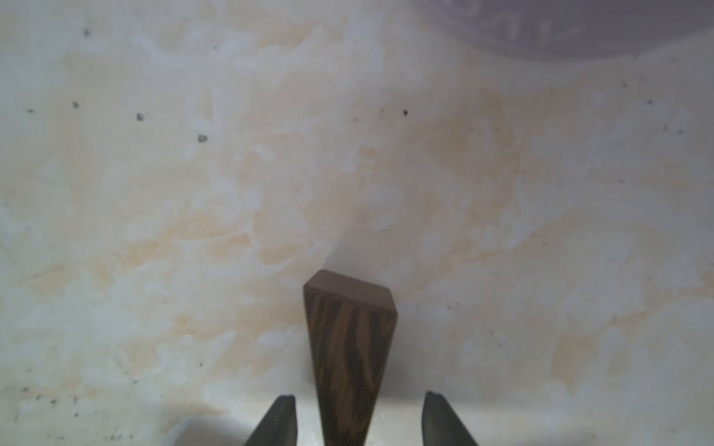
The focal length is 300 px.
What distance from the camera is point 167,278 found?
108 mm

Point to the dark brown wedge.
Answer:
(351, 365)

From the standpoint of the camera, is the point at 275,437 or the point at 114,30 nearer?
the point at 275,437

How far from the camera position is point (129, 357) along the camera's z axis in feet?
0.358

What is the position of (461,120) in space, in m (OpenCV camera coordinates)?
(0.035, -0.032, 0.101)

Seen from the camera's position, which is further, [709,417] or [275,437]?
[709,417]

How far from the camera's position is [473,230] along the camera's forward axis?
0.101 metres

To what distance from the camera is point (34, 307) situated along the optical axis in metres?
0.111

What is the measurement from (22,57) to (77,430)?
128mm

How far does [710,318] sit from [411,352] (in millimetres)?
102

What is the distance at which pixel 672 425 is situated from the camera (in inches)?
3.89

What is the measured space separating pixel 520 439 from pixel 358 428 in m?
0.064

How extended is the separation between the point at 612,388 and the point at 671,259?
4.6 cm

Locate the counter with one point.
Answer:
(218,181)

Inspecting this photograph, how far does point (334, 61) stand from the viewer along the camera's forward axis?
0.103 meters

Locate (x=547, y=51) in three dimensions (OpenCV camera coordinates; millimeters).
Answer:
(64, -53, 99)

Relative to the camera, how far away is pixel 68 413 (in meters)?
0.111

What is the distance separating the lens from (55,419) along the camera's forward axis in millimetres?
111
